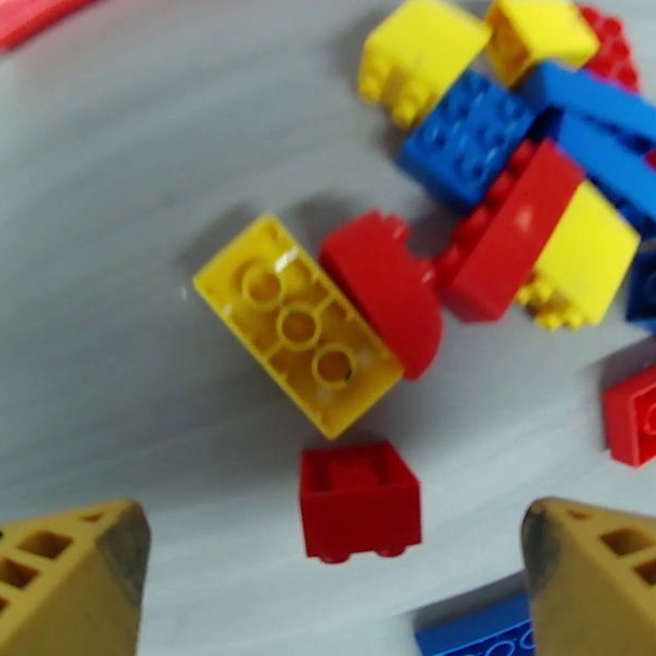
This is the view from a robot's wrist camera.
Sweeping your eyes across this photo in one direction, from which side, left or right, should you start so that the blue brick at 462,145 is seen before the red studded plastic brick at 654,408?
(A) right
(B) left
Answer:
B
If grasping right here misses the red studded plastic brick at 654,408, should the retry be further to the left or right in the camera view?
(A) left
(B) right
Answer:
B
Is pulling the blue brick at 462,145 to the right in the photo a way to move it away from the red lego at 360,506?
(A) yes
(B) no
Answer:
A
